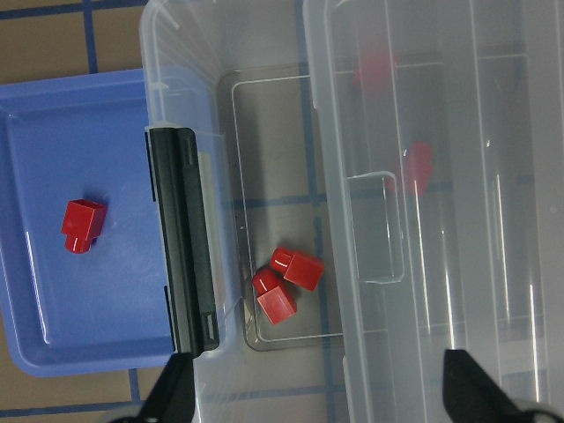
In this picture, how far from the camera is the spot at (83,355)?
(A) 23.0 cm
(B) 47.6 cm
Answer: B
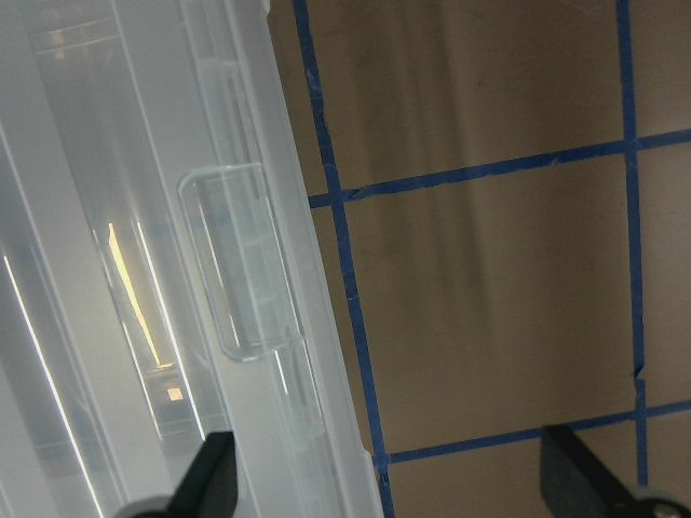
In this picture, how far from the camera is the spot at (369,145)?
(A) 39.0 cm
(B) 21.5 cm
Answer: A
